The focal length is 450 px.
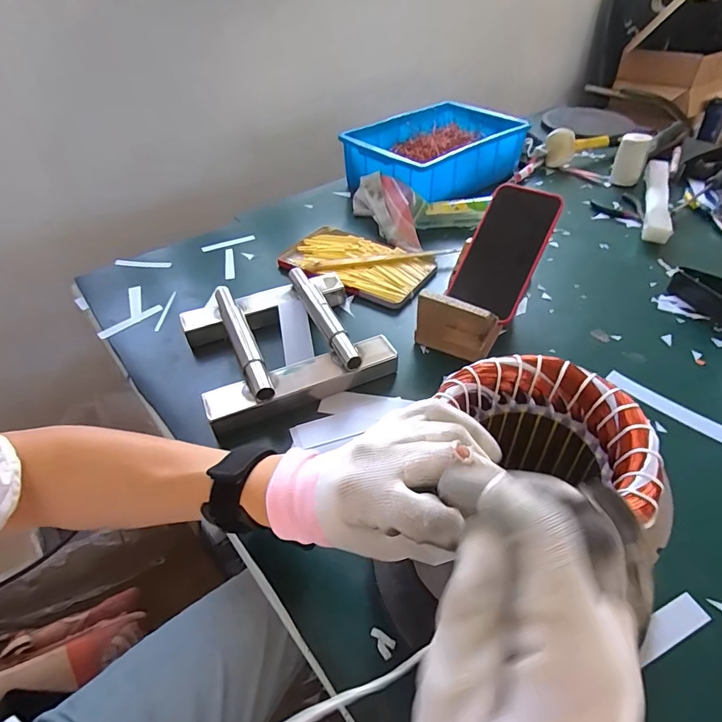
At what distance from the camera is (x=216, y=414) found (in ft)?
1.36

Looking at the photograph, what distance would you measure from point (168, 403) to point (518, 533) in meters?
0.42

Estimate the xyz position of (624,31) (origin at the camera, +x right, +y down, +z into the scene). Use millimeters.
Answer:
(873, -1089, 1528)

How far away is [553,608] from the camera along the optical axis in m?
0.13

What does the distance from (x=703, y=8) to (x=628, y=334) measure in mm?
1484

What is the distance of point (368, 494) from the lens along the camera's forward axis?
0.20 m

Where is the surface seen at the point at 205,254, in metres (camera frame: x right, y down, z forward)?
(-0.227, -0.154, 0.667)

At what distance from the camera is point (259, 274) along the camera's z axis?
62.7cm

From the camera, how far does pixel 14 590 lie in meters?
0.60

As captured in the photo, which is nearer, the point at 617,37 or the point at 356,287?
the point at 356,287

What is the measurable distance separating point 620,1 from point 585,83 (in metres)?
0.24

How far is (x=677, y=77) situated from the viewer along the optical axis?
55.32 inches

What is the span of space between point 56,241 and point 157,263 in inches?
22.88

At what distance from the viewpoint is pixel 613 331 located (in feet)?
1.73

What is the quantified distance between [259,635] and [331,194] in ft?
2.22

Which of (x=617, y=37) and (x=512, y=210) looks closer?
(x=512, y=210)

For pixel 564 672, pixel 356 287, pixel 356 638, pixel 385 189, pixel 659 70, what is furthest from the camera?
pixel 659 70

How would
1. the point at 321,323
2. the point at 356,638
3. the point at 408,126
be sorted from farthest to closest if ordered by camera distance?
the point at 408,126 > the point at 321,323 > the point at 356,638

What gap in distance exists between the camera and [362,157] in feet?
2.46

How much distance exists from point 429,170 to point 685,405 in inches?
18.26

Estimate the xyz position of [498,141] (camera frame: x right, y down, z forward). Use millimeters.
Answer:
(226, -360, 754)

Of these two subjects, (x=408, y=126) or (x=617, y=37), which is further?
(x=617, y=37)

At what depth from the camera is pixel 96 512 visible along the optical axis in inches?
11.98
